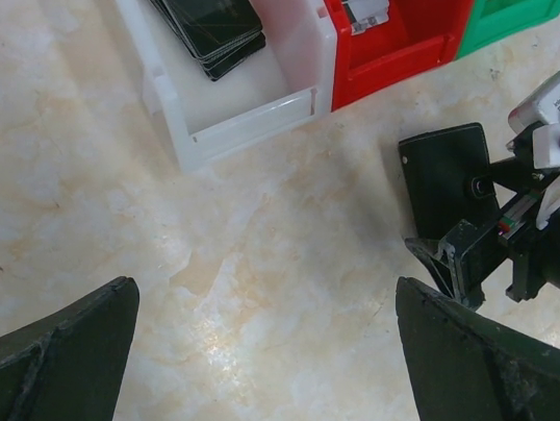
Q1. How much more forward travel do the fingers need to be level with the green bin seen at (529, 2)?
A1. 0.301 m

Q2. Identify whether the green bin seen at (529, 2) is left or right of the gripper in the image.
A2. right

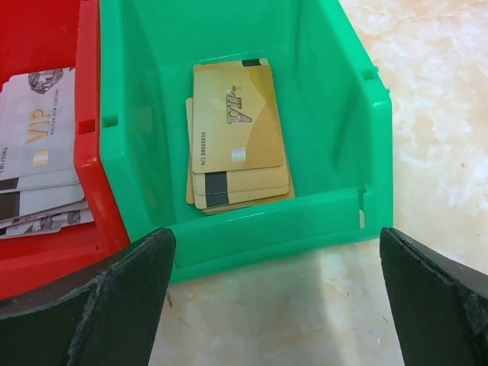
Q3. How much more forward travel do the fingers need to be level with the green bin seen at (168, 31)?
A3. 0.158 m

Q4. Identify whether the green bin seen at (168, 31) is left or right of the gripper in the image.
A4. left

